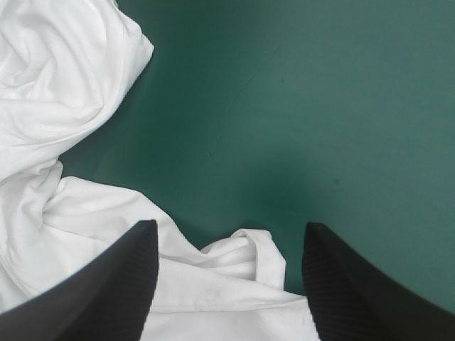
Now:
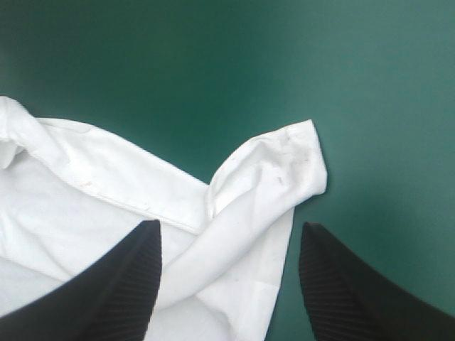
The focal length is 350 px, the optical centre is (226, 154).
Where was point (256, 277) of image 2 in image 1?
hidden
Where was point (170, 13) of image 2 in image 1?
out of view
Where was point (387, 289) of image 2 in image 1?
on the gripper
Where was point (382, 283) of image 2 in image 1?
on the gripper
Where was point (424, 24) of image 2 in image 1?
out of view
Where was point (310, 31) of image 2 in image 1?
out of view
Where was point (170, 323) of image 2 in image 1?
[212, 261]
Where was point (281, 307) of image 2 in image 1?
hidden
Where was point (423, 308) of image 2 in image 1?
on the gripper
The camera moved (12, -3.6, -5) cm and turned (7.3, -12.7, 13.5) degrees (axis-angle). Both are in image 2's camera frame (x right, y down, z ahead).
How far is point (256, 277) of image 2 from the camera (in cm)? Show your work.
In image 1: hidden, so can't triangulate
Depth ≈ 28.3 cm
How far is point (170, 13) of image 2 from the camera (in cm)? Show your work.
In image 1: out of view, so can't triangulate
Depth ≈ 34.4 cm
